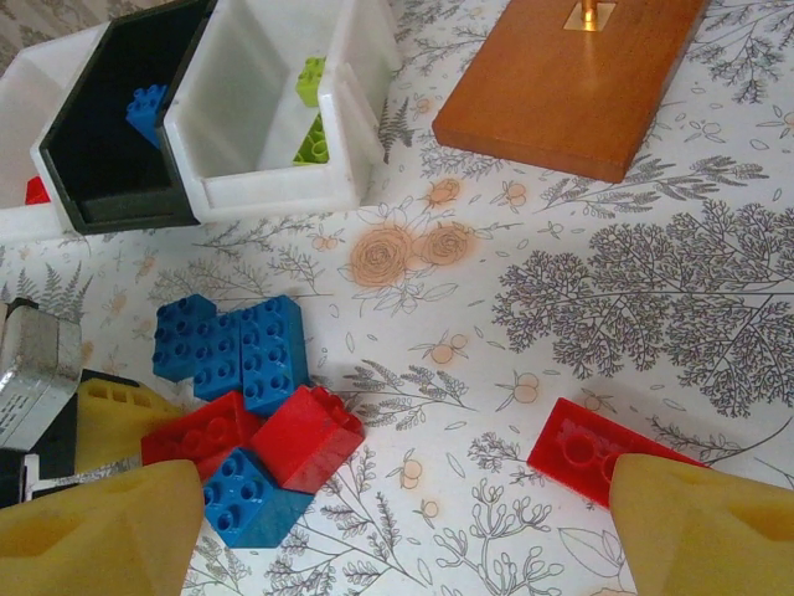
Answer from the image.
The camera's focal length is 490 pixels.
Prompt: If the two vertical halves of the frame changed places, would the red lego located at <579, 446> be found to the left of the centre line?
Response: yes

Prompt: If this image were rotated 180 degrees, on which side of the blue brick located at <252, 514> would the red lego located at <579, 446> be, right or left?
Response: left

